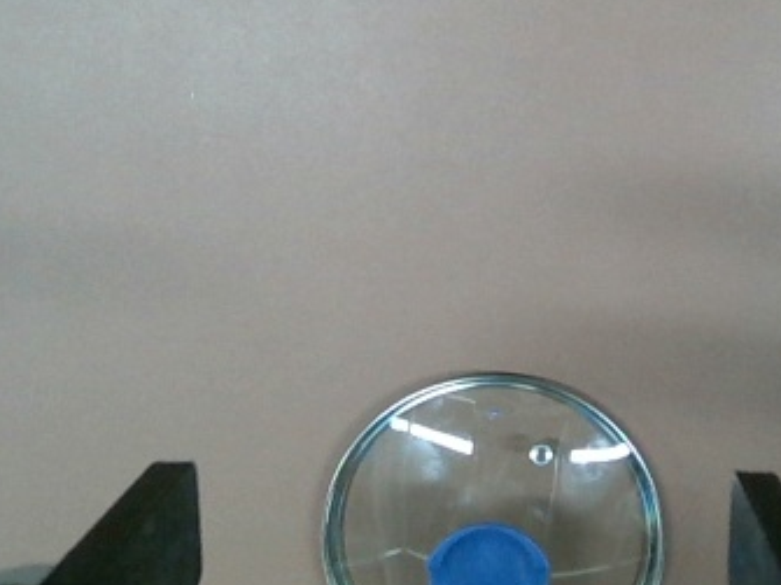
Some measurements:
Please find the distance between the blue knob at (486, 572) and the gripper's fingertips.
271 mm
